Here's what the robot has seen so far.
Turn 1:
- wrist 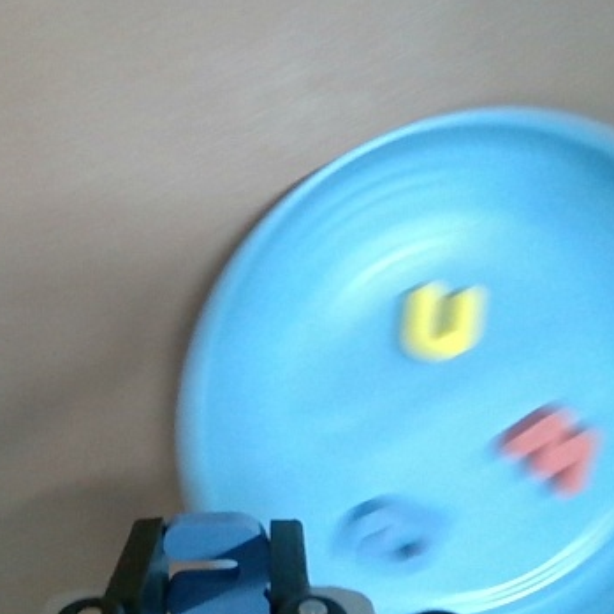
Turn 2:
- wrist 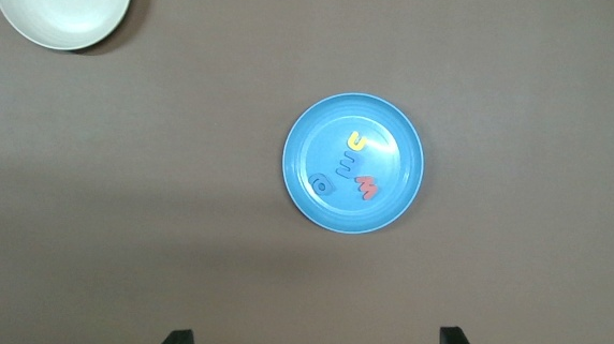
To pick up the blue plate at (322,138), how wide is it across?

19.7 cm.

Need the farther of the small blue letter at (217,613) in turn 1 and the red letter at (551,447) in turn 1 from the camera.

The red letter.

